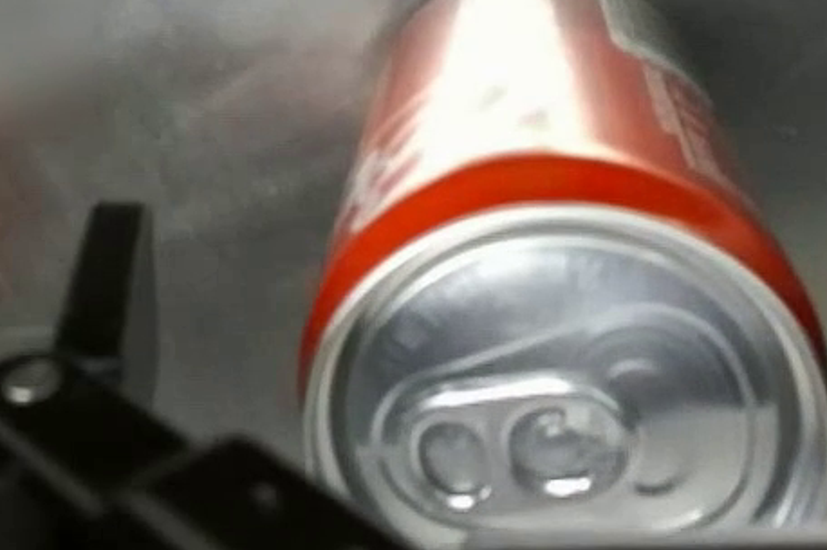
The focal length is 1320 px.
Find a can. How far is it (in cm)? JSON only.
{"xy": [564, 341], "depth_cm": 13.5}
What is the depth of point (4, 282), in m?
0.25
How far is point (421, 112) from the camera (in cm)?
16.8
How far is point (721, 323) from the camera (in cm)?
13.2
